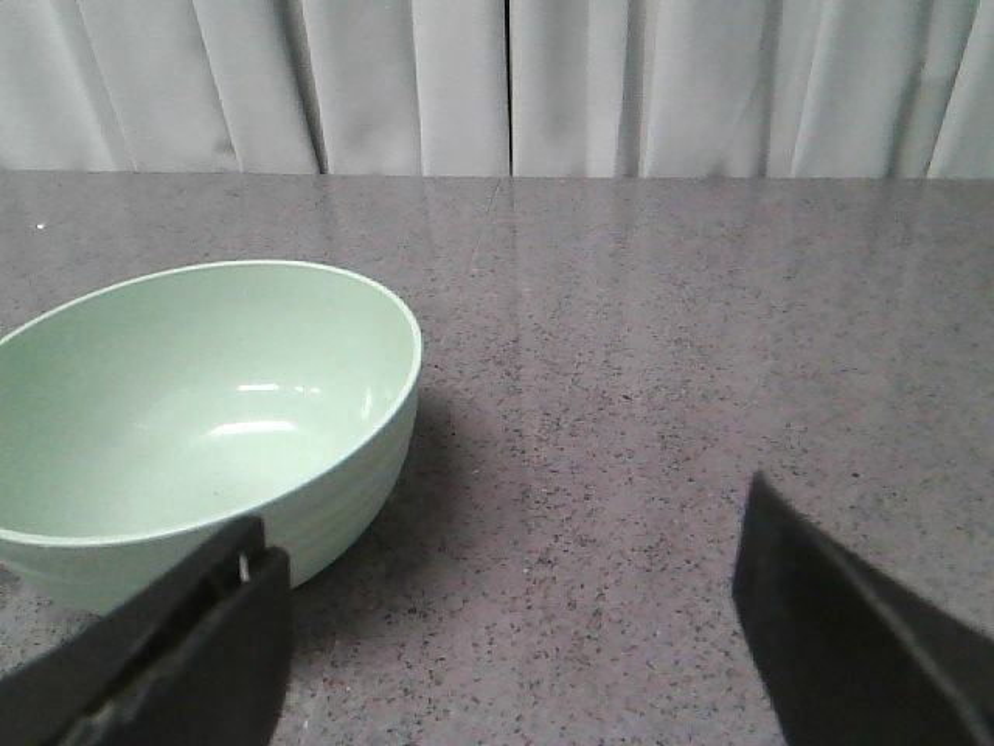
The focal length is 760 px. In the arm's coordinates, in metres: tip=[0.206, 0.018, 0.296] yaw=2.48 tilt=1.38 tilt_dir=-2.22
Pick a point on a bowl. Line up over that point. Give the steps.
Bowl: pixel (184, 400)
Where the gripper would land: below the image
Error right in the image ≈ -0.179 m
Error up in the image ≈ 0.255 m
Image right, in the arm's axes = (cos(yaw), sin(yaw)) = (cos(2.48), sin(2.48)) = (-0.789, 0.614)
Image up, in the arm's axes = (-sin(yaw), cos(yaw)) = (-0.614, -0.789)
Move = error right × image right + error up × image up = -0.179 × (-0.789, 0.614) + 0.255 × (-0.614, -0.789) = (-0.015, -0.311) m
Target = tip + move = (0.206, 0.018) + (-0.015, -0.311) = (0.191, -0.293) m
Length of the move = √((-0.015)² + (-0.311)²) = 0.311 m
Lined up before moving (within 0.02 m)? 0.311 ≥ 0.02, so no
